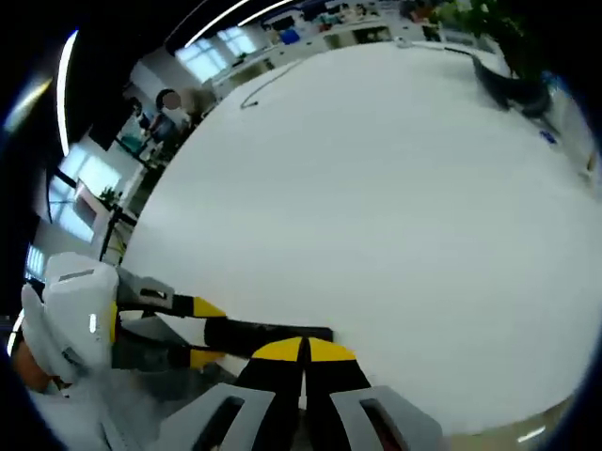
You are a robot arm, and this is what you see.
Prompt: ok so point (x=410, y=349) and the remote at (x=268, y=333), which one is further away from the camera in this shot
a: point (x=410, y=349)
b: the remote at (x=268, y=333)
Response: b: the remote at (x=268, y=333)

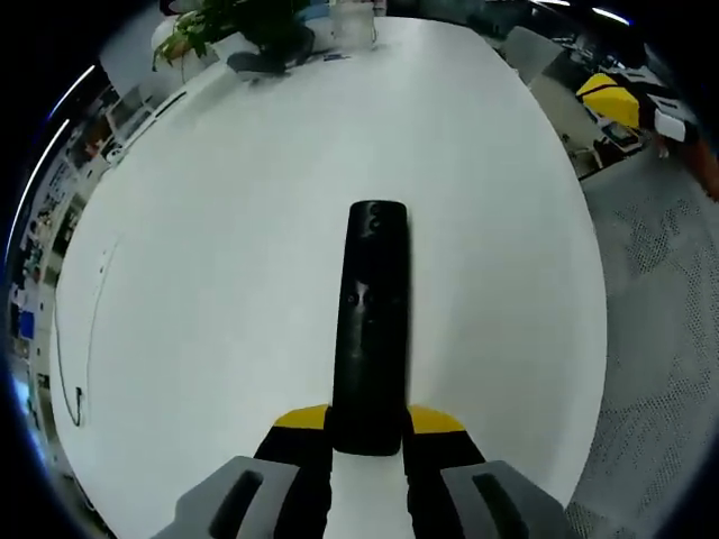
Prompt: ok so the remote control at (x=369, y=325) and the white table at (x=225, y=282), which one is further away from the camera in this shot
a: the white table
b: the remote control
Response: a: the white table

